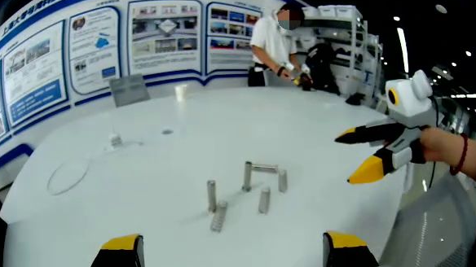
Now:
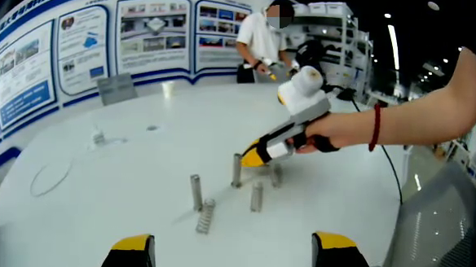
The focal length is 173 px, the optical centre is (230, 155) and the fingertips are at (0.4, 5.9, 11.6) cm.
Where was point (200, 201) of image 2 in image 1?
[215, 203]
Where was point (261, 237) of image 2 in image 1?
[267, 236]
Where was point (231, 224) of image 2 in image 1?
[242, 224]
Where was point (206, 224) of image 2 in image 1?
[220, 223]
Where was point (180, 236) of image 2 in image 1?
[194, 235]
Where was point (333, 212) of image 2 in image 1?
[334, 214]
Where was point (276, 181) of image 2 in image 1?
[282, 185]
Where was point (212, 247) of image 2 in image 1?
[224, 246]
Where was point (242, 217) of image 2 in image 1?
[251, 218]
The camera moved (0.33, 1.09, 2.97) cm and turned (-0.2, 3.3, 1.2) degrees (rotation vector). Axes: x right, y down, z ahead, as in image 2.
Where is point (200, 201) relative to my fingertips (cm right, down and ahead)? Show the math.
Match in image 1: (215, 203)
Lens distortion: small
Without the rotation = (215, 203) rotated by (0.2, -3.3, -1.2) degrees = (206, 203)
Shift in x = 206 − 200 = 6 px, too small to triangulate
Depth ≈ 22.4 cm
Right of the camera ≈ -4.0 cm
Down from the camera ≈ 6.2 cm
Offset = (right, down, depth) − fingertips = (-4.0, 6.2, 22.4) − (0.4, 5.9, 11.6) = (-4.4, 0.3, 10.8) cm
If I closed now, would that point be between the fingertips? no
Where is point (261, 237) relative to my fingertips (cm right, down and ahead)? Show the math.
Match in image 1: (267, 236)
Lens distortion: small
Without the rotation = (267, 236) rotated by (0.2, -3.3, -1.2) degrees = (258, 234)
Shift in x = 258 − 261 = -3 px, too small to triangulate
Depth ≈ 19.6 cm
Right of the camera ≈ 3.8 cm
Down from the camera ≈ 10.3 cm
Offset = (right, down, depth) − fingertips = (3.8, 10.3, 19.6) − (0.4, 5.9, 11.6) = (3.4, 4.4, 8.0) cm
If I closed now, would that point be between the fingertips? no
